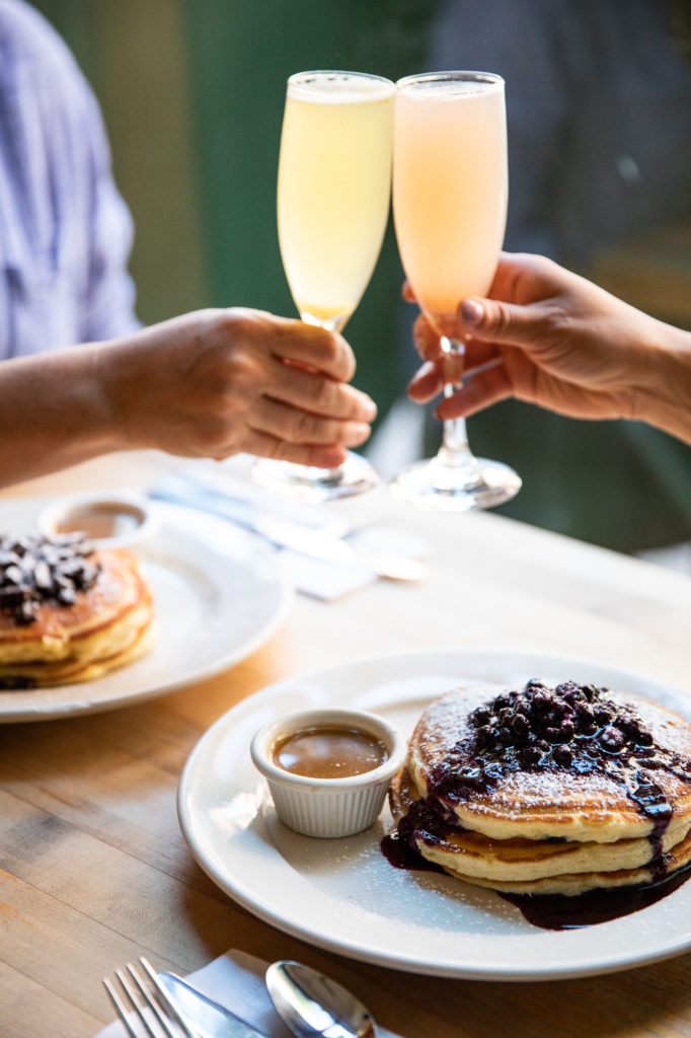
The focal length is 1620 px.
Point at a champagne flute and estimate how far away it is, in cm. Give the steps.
Position in the image: (450, 249)
Edges: (447, 72), (454, 511)
Apparent span = √((454 − 447)² + (511 − 72)²) = 439 px
Physical span ≈ 21.0 cm
Distance from the camera = focal length × physical span ÷ apparent span = 1620 × 21.0 ÷ 439 = 77.5 cm
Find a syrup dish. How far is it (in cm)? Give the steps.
Position in the image: (327, 768)
Edges: (256, 768), (397, 768)
Apparent span = 397 − 256 = 141 px
Physical span ≈ 6.0 cm
Distance from the camera = focal length × physical span ÷ apparent span = 1620 × 6.0 ÷ 141 = 68.9 cm
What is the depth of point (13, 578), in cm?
81.9
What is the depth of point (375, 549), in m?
0.947
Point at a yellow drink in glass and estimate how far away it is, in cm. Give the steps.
Position in the image: (330, 227)
Edges: (314, 499), (342, 72)
Apparent span = √((342 − 314)² + (499 − 72)²) = 428 px
Physical span ≈ 21.0 cm
Distance from the camera = focal length × physical span ÷ apparent span = 1620 × 21.0 ÷ 428 = 79.5 cm
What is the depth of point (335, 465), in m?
0.857
